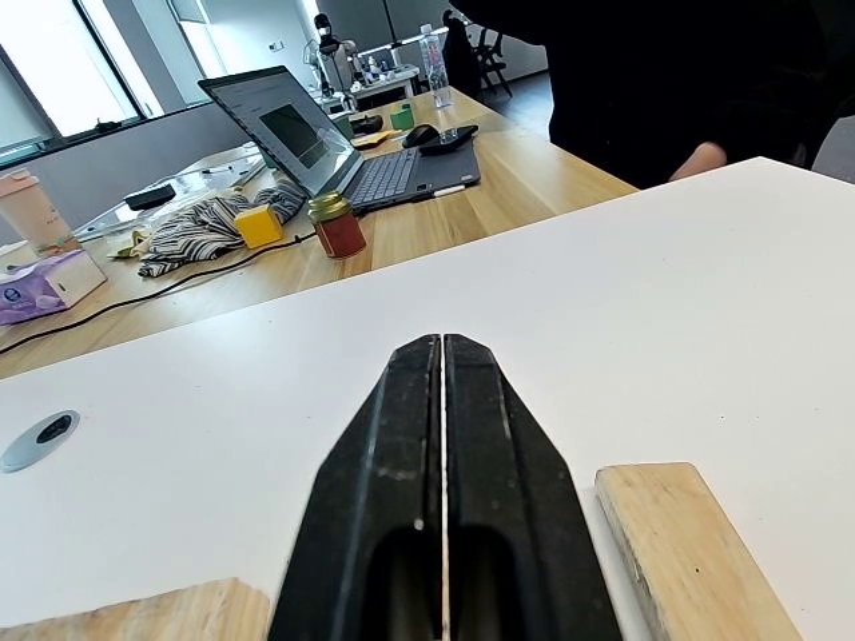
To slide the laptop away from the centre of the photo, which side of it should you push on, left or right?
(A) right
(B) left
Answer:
A
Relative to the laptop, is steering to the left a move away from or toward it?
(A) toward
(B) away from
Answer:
A
